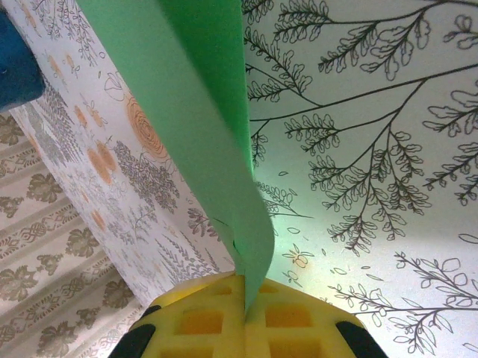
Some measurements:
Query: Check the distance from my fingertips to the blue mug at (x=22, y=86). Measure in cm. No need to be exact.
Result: The fingertips are 28 cm from the blue mug at (x=22, y=86).
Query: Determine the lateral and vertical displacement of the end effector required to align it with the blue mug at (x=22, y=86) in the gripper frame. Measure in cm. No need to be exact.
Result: The in-plane displacement from the gripper axis to the blue mug at (x=22, y=86) amounts to 20 cm left and 4 cm up.
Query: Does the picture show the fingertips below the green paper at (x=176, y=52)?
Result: Yes.
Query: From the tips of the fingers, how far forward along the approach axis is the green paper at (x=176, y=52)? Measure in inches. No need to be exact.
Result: Still 2 in.
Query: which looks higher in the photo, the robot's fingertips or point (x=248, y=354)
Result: In the photo, the robot's fingertips appear higher than point (x=248, y=354).
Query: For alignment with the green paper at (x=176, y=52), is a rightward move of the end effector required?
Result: no
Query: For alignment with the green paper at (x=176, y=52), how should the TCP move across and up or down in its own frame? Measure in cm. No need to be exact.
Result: The alignment correction needed for the green paper at (x=176, y=52) in gripper coordinates is 2 cm left and 7 cm up.
